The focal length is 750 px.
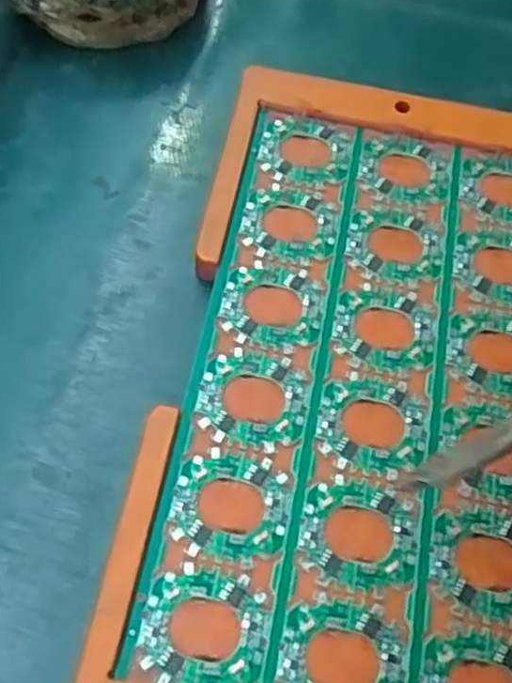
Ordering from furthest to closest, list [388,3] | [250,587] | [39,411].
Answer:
[388,3] > [39,411] > [250,587]

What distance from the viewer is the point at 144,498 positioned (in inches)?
9.08

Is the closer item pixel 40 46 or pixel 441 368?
pixel 441 368

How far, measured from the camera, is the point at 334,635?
0.222 meters

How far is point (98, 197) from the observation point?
0.930 ft

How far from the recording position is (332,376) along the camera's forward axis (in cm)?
25.0

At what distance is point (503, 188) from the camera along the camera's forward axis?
28.3 cm

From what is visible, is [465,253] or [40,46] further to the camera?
[40,46]

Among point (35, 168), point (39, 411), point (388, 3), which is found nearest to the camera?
point (39, 411)

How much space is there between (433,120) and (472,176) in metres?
0.027

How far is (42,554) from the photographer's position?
0.236 metres

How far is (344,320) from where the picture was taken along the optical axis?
258 millimetres

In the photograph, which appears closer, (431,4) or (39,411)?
(39,411)

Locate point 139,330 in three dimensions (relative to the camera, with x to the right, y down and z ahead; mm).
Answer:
(-41, -4, 265)

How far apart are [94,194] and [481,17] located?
19.6 cm

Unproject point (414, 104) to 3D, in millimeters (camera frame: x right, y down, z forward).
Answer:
(64, -95, 291)

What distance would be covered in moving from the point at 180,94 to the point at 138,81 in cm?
1.9

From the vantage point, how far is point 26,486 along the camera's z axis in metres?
0.243

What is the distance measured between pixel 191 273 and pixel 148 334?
2.8cm

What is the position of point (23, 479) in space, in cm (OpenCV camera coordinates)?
(-7.4, 4.3, 24.3)

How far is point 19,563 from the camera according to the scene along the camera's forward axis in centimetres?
23.4

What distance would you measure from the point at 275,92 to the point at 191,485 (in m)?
0.155

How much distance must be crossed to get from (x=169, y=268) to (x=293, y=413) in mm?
73
